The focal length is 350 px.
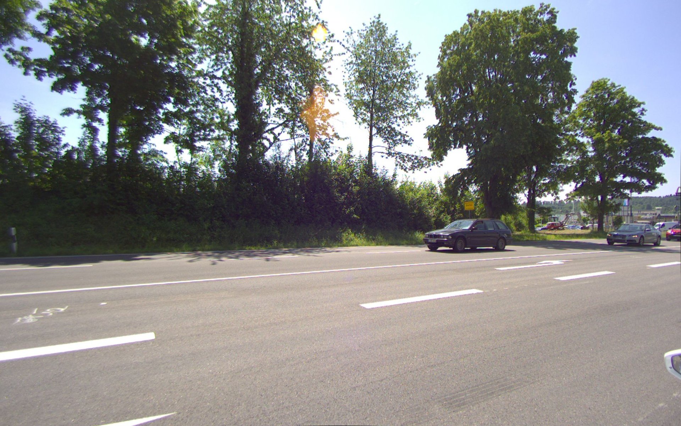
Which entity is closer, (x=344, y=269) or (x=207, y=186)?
(x=344, y=269)

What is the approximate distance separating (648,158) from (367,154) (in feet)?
103

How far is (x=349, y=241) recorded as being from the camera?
1912 centimetres

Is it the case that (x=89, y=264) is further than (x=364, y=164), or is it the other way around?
(x=364, y=164)

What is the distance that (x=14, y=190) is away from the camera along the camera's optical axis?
14729mm

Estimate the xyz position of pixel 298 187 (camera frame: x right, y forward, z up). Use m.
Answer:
(-2.94, 22.98, 1.77)

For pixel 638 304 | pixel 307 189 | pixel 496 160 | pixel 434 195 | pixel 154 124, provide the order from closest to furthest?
pixel 638 304, pixel 154 124, pixel 307 189, pixel 496 160, pixel 434 195

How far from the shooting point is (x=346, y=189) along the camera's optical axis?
2523 centimetres

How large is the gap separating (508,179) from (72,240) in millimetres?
28887

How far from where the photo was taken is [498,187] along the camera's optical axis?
28.6 m

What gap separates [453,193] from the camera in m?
29.2

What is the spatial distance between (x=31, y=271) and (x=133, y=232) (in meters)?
8.50

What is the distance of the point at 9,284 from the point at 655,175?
186ft

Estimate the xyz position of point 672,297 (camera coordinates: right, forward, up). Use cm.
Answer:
(651, 690, -155)

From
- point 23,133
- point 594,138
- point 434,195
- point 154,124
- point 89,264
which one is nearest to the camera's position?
point 89,264

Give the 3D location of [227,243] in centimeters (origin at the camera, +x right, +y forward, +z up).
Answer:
(-521, 1578, -121)

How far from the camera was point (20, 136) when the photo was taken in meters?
15.8

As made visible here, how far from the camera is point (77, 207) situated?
1579 centimetres

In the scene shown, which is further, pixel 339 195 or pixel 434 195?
pixel 434 195

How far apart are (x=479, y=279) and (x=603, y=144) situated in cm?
4074

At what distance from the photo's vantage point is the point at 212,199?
19280mm

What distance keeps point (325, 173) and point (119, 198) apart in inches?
472

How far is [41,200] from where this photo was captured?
1569 cm
